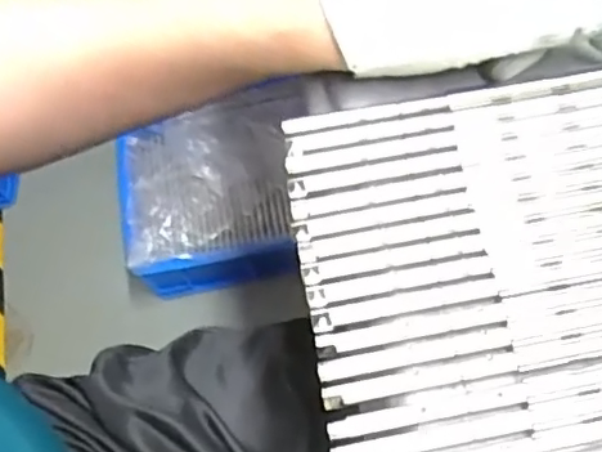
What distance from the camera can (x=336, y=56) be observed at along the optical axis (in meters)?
0.309

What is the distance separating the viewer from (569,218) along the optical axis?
0.949 ft

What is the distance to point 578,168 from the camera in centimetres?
29.9

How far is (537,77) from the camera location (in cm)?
31.9

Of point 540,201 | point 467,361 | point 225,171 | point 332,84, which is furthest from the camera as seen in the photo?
point 225,171

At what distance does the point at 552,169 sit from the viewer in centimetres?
30.0

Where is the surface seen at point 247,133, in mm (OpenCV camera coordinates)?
(-73, -130, 1063)

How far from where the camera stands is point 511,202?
0.294m

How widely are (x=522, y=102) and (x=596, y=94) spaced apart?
0.033 metres

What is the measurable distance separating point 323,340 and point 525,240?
0.297 ft

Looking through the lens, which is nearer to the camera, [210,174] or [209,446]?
[209,446]

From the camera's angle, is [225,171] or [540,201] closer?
[540,201]

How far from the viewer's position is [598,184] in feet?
0.963

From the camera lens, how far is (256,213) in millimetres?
1011

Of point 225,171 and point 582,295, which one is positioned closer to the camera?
point 582,295

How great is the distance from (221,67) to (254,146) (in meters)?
0.712

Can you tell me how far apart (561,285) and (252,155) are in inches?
30.84

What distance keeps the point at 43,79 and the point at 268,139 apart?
2.519 feet

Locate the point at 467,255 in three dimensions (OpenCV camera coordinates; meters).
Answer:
(0.067, 0.012, 0.286)

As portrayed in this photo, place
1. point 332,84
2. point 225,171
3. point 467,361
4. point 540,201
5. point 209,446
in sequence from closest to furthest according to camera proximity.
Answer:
point 467,361, point 540,201, point 332,84, point 209,446, point 225,171

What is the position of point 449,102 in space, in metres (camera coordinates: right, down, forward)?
(0.066, -0.054, 0.319)

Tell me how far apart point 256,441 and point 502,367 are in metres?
0.235

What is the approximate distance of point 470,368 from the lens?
0.264m
